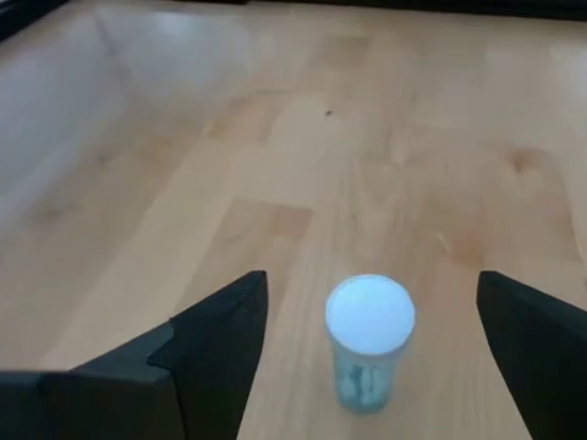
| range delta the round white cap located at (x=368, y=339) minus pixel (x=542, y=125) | -6 inches |
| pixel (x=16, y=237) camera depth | 9 inches |
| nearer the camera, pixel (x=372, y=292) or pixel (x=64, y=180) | Pixel (x=372, y=292) |
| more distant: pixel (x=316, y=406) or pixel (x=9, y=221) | Pixel (x=9, y=221) |
